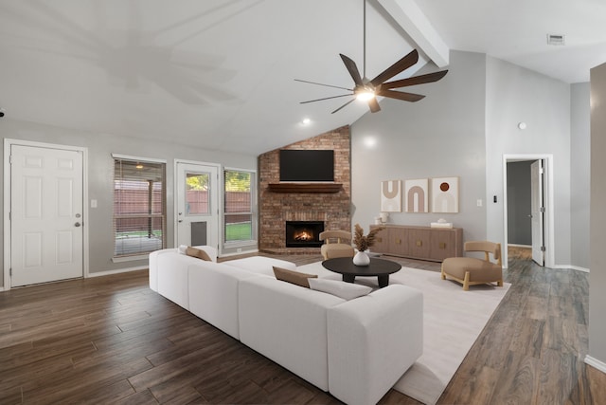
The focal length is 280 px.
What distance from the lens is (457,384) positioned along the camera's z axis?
6.14ft

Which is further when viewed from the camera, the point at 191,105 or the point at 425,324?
the point at 191,105

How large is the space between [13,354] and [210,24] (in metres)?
3.62

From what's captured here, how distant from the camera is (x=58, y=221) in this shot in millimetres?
4438

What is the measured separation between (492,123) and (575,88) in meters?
1.50

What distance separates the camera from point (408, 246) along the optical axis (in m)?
6.01

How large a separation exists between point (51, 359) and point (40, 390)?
0.44 metres

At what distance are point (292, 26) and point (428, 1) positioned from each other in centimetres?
206

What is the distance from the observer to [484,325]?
109 inches

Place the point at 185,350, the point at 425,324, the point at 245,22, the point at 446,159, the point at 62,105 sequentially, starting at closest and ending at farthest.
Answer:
the point at 185,350, the point at 425,324, the point at 245,22, the point at 62,105, the point at 446,159

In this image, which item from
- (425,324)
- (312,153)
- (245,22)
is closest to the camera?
(425,324)

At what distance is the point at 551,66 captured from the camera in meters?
4.89

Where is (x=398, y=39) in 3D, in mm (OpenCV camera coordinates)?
(1628, -2786, 4832)

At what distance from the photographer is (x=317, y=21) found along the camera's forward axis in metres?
3.72

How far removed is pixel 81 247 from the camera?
4.64 metres

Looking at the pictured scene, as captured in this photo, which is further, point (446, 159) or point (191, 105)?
point (446, 159)

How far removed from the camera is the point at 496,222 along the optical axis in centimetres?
536

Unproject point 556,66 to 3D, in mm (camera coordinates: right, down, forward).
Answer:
(4340, -2320, 4840)

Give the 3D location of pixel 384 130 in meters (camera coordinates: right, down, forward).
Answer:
(1.94, -1.71, 6.70)

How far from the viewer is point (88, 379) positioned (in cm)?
195

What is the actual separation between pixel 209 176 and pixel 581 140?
718cm

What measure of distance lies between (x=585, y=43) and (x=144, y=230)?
7.85m

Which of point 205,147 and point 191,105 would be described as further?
point 205,147
